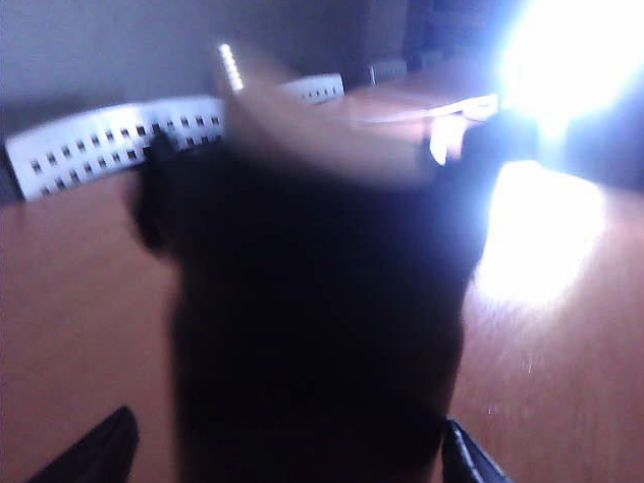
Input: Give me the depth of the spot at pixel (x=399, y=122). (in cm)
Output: About 113.5 centimetres.
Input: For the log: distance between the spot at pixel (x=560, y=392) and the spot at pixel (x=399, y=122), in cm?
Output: About 90.9 centimetres.
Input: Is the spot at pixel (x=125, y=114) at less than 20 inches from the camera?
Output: No.
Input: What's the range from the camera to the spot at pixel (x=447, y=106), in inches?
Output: About 51.7 inches.
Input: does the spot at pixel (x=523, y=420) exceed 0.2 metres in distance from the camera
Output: Yes.
